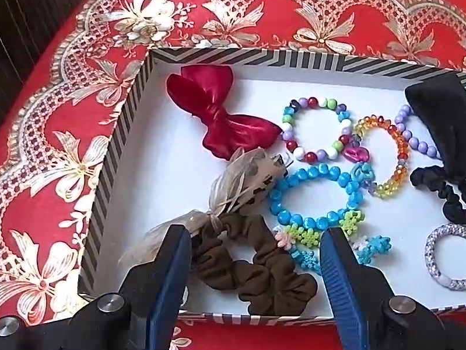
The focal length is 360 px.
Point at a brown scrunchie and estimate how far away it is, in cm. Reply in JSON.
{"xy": [269, 281], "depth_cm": 21.0}
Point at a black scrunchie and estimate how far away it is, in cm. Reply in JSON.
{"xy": [431, 176], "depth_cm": 25.8}
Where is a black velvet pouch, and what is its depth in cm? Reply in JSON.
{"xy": [441, 100], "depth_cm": 29.0}
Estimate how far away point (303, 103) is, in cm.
31.7
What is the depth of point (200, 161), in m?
0.28
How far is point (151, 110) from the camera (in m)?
0.31
